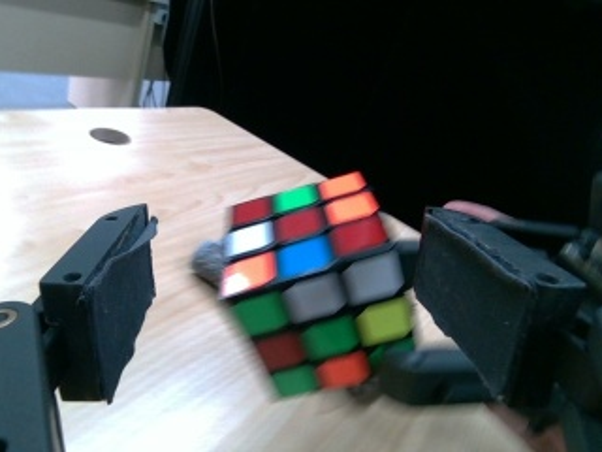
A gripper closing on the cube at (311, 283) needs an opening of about 6.0 cm.
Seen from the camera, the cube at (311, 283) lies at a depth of 13.8 cm.
